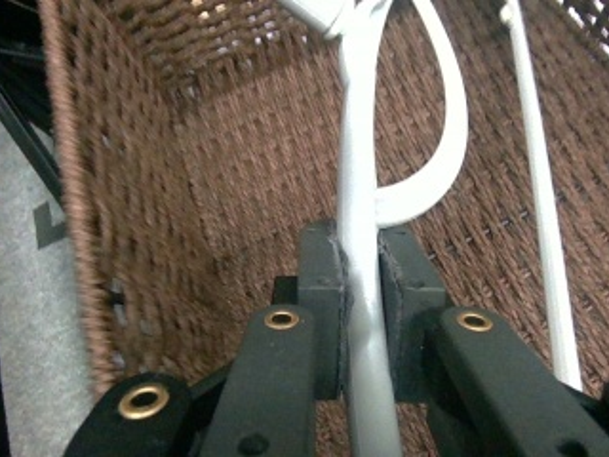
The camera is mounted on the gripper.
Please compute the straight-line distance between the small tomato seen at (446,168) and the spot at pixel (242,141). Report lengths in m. small tomato not found
